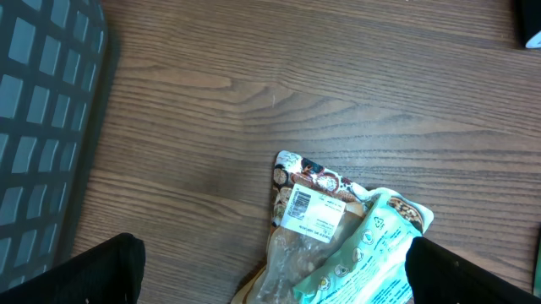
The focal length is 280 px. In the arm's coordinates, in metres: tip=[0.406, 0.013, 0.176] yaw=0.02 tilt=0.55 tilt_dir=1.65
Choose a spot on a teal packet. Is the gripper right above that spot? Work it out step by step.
Teal packet: at (359, 277)
Where the gripper would land: (277, 206)
Gap right in the image ≈ 0.067 m
Gap up in the image ≈ -0.055 m
Image right, in the arm's axes = (cos(yaw), sin(yaw)) = (cos(0.02), sin(0.02)) = (1.000, 0.020)
Image up, in the arm's axes = (-sin(yaw), cos(yaw)) = (-0.020, 1.000)
Move = gap right × image right + gap up × image up = 0.067 × (1.000, 0.020) + (-0.055) × (-0.020, 1.000) = (0.068, -0.054) m
Target = tip + move = (0.406, 0.013) + (0.068, -0.054) = (0.474, -0.041) m
Length of the move = √(0.068² + (-0.054)²) = 0.087 m
Lined up (within 0.02 m)? 0.087 ≥ 0.02, so no
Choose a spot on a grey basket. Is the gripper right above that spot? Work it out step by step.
Grey basket: at (53, 29)
Where the gripper would land: (277, 206)
Gap right in the image ≈ -0.154 m
Gap up in the image ≈ 0.127 m
Image right, in the arm's axes = (cos(yaw), sin(yaw)) = (cos(0.02), sin(0.02)) = (1.000, 0.020)
Image up, in the arm's axes = (-sin(yaw), cos(yaw)) = (-0.020, 1.000)
Move = gap right × image right + gap up × image up = -0.154 × (1.000, 0.020) + 0.127 × (-0.020, 1.000) = (-0.157, 0.124) m
Target = tip + move = (0.406, 0.013) + (-0.157, 0.124) = (0.249, 0.137) m
Length of the move = √((-0.157)² + 0.124²) = 0.200 m
Lined up (within 0.02 m)? 0.200 ≥ 0.02, so no
